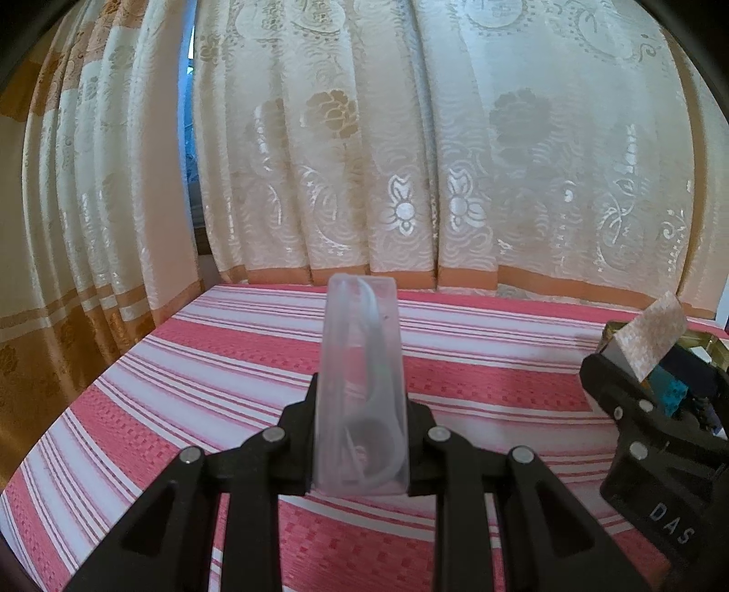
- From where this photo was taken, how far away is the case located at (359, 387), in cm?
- 7.4 centimeters
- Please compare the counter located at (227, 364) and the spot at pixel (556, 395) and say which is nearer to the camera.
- the spot at pixel (556, 395)
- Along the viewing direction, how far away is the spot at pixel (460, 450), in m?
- 0.066 meters
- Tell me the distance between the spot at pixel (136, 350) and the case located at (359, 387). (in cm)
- 37.6 centimeters
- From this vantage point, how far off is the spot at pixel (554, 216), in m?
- 0.294 meters
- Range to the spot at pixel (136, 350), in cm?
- 29.3 centimeters
